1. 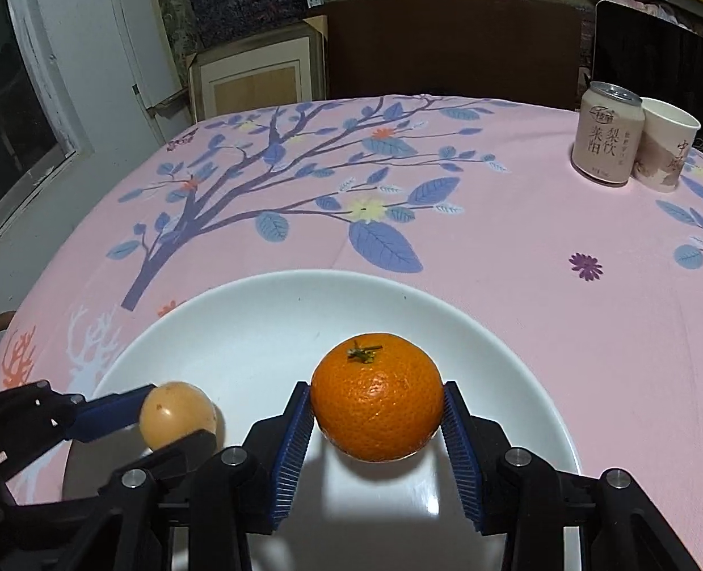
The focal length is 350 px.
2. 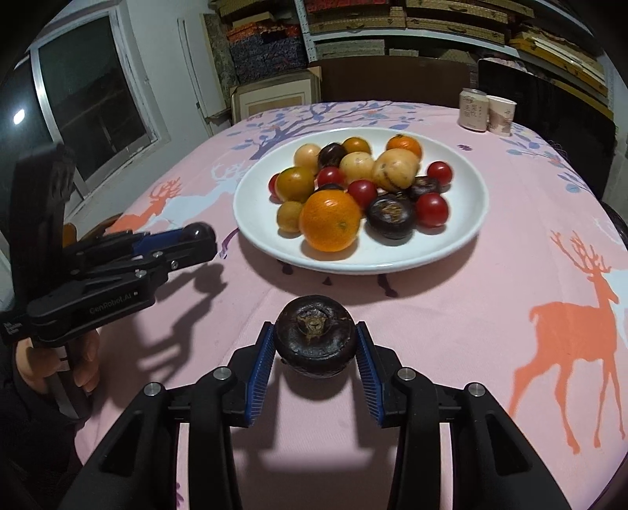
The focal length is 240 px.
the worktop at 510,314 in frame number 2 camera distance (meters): 0.134
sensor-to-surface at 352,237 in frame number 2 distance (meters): 0.176
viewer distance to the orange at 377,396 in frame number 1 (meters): 0.097
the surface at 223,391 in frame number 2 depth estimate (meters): 0.069
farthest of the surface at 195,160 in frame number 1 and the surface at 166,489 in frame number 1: surface at 195,160 in frame number 1
